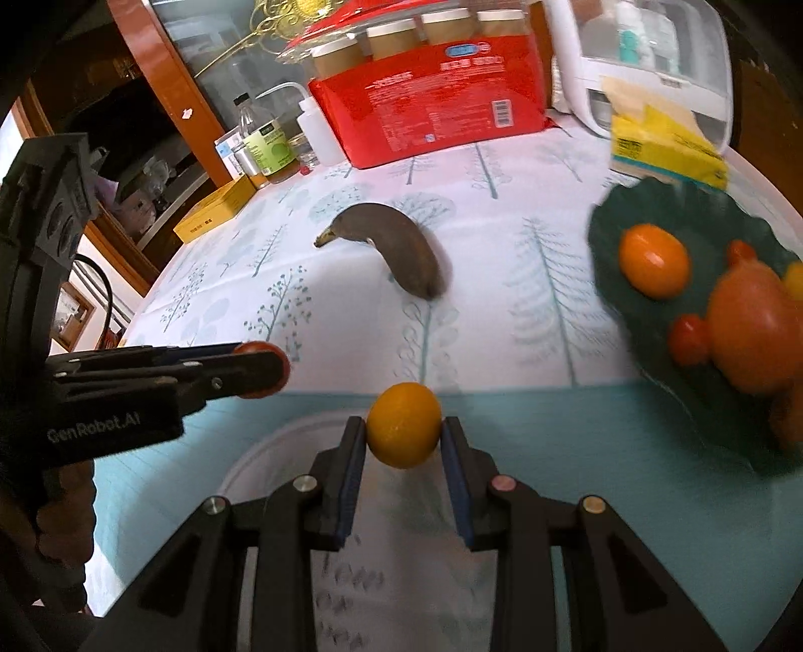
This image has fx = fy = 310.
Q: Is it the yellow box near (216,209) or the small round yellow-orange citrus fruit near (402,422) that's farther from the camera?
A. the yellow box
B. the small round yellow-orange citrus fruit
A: A.
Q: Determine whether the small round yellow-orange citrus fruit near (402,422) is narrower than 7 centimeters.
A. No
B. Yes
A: B.
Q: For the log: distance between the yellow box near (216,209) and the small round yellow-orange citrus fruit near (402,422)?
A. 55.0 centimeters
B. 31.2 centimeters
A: A.
